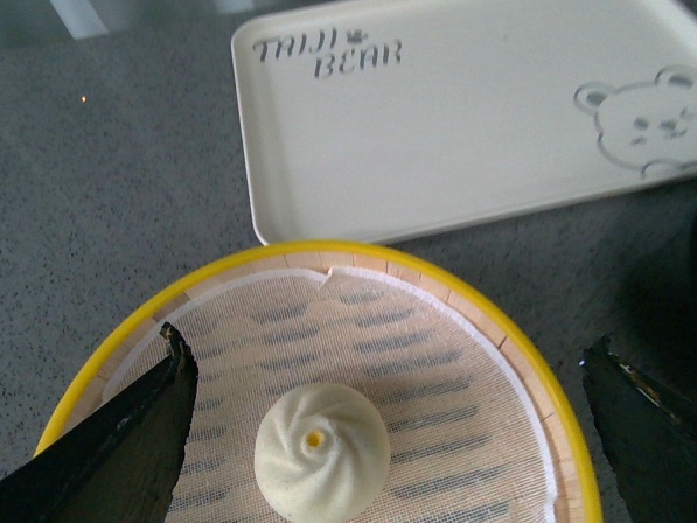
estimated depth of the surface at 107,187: 0.351 m
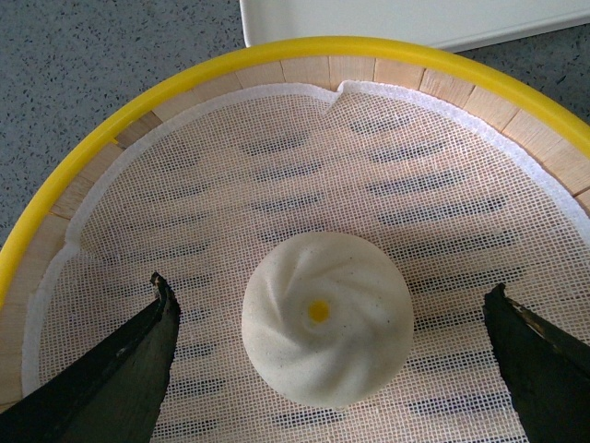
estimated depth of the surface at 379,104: 0.143 m
